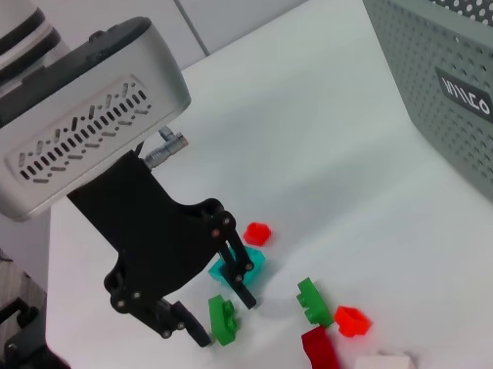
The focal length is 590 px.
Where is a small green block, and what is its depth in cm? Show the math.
Pixel: (223, 318)
Edges: (220, 296), (226, 345)
Apparent size = √((226 - 220)² + (345 - 296)²) = 49 px
Actual size ≈ 3.3 cm
Distance = focal length · actual size / apparent size = 590 · 3.3 / 49 = 39.7 cm
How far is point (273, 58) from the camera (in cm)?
72.3
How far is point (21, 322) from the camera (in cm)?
171.9
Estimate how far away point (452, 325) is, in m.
0.336
